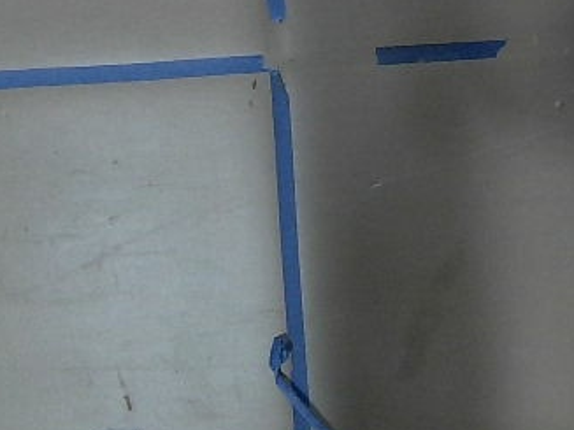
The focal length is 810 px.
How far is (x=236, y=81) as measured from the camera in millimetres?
454

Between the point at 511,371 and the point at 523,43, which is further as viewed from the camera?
the point at 511,371

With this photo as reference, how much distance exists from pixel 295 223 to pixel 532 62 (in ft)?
0.534

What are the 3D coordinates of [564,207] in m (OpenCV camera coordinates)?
(0.160, -0.004, 0.464)

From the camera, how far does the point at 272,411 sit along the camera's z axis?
492mm

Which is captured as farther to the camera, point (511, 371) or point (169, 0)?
point (511, 371)

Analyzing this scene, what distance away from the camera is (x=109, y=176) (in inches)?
18.33

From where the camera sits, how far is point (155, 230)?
1.546 ft

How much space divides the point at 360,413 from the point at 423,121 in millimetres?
176

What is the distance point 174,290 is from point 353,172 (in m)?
0.123

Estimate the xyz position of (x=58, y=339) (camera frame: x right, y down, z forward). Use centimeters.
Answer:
(-13.1, 7.1, 48.5)

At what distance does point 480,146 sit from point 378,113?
6.1cm

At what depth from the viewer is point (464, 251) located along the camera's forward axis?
1.543 feet

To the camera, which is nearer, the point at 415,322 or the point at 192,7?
the point at 192,7

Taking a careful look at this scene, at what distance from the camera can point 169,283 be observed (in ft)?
1.565

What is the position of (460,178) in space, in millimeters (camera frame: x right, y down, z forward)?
(100, -21, 462)

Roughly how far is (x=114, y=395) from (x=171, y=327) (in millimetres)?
53

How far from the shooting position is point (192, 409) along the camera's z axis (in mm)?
492

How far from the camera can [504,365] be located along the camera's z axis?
0.483 m

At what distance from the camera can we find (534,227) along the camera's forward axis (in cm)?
46.6

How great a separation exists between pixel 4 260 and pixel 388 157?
0.226m
